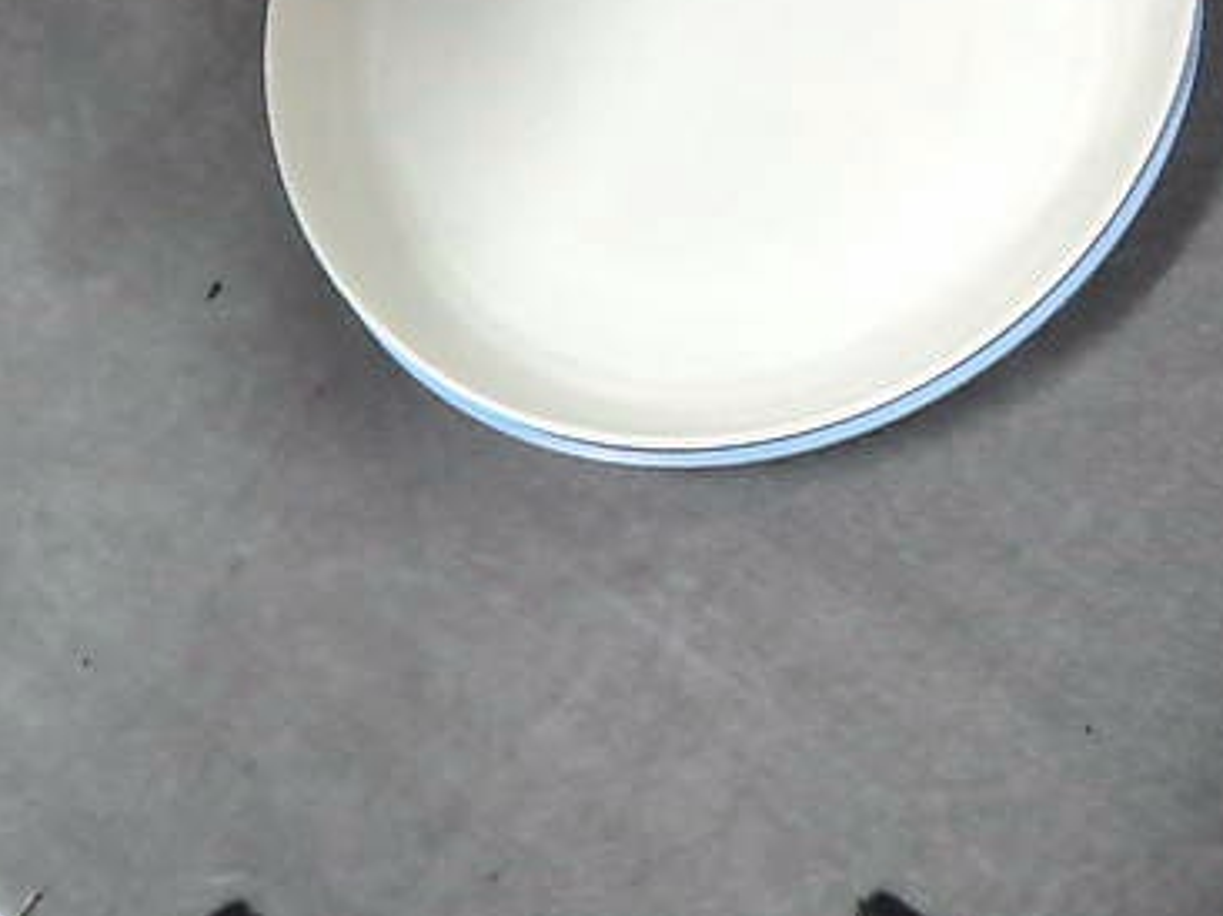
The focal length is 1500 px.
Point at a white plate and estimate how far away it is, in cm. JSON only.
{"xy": [706, 115], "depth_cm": 35.2}
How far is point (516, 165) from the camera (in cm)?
36.2
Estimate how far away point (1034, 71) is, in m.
0.33
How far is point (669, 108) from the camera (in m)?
0.35
